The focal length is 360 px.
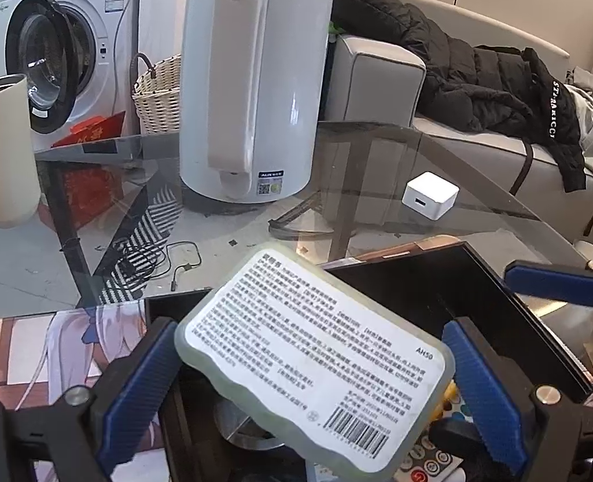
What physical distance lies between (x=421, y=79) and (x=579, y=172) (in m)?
0.646

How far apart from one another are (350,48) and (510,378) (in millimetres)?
847

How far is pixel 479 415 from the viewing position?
8.1 cm

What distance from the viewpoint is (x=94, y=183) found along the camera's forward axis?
331 mm

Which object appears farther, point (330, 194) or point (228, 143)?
point (330, 194)

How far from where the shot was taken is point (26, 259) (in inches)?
9.18

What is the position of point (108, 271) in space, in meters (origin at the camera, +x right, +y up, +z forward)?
(-0.142, -0.024, 0.242)

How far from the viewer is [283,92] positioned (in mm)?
284

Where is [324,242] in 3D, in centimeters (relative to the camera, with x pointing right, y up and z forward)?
(2.3, -0.2, 30.1)

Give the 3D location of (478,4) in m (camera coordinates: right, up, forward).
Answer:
(0.800, 1.046, 1.170)

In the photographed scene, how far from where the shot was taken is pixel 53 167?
0.345m

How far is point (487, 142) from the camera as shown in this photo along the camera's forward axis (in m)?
0.860

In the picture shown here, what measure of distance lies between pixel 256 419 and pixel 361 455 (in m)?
0.031

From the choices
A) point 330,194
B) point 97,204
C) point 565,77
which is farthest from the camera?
point 565,77

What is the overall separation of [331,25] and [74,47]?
80.1 centimetres

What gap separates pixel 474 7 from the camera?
3.875ft

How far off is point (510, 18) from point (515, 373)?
178.6 cm

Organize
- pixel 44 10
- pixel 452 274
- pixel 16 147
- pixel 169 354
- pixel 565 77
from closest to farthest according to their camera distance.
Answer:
1. pixel 169 354
2. pixel 452 274
3. pixel 16 147
4. pixel 44 10
5. pixel 565 77

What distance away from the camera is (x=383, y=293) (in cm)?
18.8

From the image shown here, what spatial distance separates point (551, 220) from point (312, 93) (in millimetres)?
1076

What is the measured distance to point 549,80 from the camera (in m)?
0.843

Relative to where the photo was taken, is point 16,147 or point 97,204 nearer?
point 16,147

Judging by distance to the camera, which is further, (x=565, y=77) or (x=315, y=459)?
(x=565, y=77)
